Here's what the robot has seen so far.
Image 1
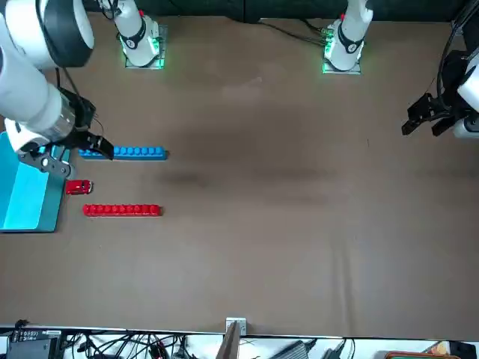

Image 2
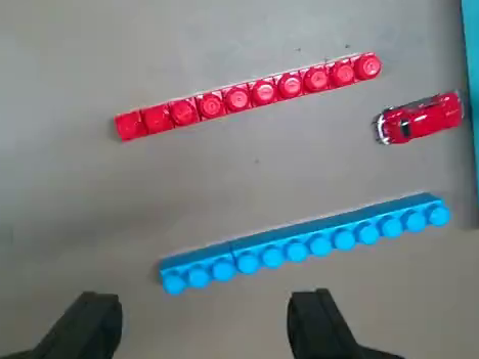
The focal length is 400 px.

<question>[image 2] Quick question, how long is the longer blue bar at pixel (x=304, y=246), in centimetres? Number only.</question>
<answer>38.3</answer>
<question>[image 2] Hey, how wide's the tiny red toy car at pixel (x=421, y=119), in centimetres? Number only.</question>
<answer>4.8</answer>
